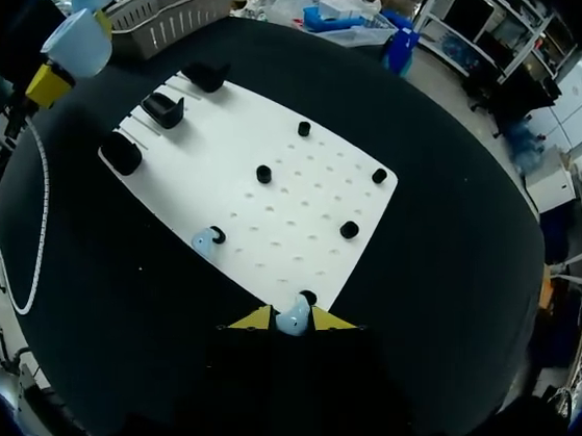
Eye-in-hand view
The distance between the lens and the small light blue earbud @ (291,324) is 11.4 centimeters.
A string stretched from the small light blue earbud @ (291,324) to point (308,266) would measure 5.4 centimeters.
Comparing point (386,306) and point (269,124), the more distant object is point (269,124).
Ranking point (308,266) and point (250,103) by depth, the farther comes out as point (250,103).
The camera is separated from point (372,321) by 15.8 centimeters.
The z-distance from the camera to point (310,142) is 19.5 centimeters.
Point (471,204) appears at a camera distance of 20.4 centimeters.
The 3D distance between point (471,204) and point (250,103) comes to 28.3 centimeters.
